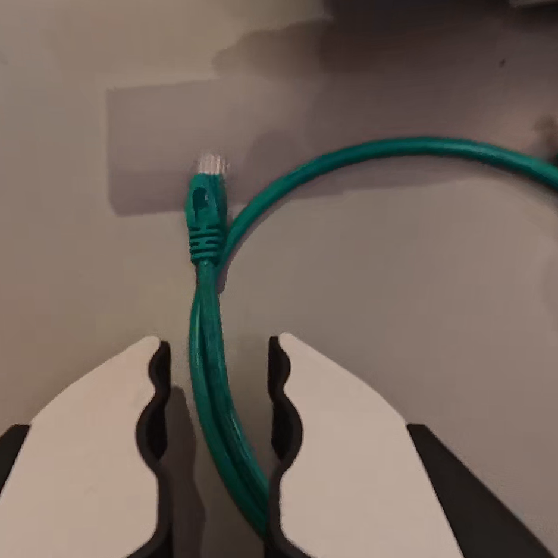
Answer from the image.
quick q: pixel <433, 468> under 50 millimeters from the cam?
no
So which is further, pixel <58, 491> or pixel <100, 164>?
pixel <100, 164>
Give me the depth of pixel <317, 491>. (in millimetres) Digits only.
74
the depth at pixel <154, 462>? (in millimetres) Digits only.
84
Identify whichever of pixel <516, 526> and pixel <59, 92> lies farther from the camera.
pixel <59, 92>
